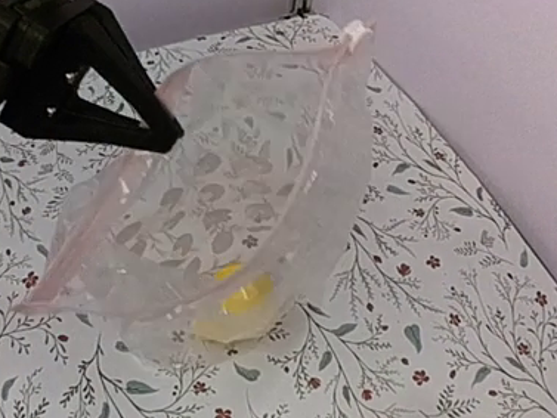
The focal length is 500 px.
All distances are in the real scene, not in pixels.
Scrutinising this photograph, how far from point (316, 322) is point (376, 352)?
6.8 cm

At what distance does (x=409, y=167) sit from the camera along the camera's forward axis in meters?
0.65

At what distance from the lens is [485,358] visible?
1.627ft

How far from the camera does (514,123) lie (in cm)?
57.0

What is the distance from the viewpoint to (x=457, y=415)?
457 millimetres

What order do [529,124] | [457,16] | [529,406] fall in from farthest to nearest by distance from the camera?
1. [457,16]
2. [529,124]
3. [529,406]

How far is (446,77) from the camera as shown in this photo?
2.142ft

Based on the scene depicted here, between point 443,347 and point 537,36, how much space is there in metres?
0.36

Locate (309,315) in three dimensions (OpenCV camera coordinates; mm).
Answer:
(32, 110, 512)

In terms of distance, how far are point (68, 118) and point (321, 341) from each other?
352 millimetres

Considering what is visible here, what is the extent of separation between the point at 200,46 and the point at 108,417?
0.57 metres

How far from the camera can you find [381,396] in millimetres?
465

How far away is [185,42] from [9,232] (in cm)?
41.9

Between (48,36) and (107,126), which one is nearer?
(48,36)

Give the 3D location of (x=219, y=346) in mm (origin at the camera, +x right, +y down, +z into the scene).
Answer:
(-58, 136, 483)

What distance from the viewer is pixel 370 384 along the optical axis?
472 mm

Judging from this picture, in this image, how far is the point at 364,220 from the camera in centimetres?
59.2

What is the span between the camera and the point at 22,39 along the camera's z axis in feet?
0.58

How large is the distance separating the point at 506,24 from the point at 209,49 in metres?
0.45

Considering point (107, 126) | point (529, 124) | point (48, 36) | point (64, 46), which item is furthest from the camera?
point (529, 124)

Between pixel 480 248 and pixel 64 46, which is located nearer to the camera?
pixel 64 46

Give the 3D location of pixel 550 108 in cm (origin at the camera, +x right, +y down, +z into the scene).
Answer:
(31.3, -11.4, 51.4)

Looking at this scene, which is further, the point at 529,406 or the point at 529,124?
the point at 529,124
